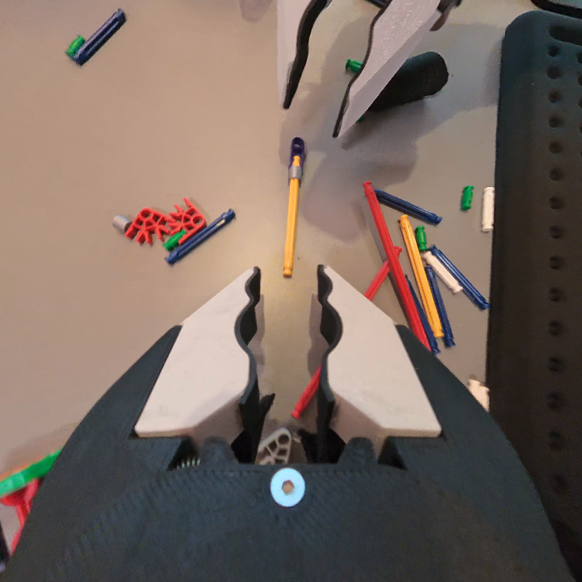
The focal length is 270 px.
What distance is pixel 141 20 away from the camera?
0.220 metres

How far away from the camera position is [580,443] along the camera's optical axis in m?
0.153

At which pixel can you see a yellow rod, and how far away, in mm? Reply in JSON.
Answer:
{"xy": [291, 225], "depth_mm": 185}

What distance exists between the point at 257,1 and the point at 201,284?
0.242 m

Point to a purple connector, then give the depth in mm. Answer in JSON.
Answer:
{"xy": [297, 150], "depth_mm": 198}

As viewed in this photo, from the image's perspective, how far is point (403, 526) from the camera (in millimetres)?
44

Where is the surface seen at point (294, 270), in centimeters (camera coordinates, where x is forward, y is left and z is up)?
(18.5, -0.2, 1.3)

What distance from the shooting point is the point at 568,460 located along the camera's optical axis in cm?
15.1

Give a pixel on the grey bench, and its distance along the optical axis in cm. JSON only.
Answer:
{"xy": [105, 148], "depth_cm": 19.4}

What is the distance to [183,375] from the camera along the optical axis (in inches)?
2.94

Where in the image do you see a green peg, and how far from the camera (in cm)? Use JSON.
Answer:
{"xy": [75, 45], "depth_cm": 20.3}

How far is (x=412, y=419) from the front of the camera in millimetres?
64

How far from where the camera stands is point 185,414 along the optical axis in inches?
2.55

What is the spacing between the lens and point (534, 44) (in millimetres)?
215

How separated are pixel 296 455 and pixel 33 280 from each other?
0.641 ft

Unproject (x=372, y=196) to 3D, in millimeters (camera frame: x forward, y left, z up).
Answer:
(185, -55, 63)

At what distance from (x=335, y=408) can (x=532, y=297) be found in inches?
6.91

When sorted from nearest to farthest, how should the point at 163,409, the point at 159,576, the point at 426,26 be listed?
the point at 159,576 < the point at 163,409 < the point at 426,26

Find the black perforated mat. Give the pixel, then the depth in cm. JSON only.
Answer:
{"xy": [557, 254], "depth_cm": 17.8}

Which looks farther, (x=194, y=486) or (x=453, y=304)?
(x=453, y=304)

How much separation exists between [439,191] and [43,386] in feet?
0.952

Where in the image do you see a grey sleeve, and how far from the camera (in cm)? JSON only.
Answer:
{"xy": [295, 173], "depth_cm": 19.0}

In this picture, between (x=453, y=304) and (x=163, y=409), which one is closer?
(x=163, y=409)
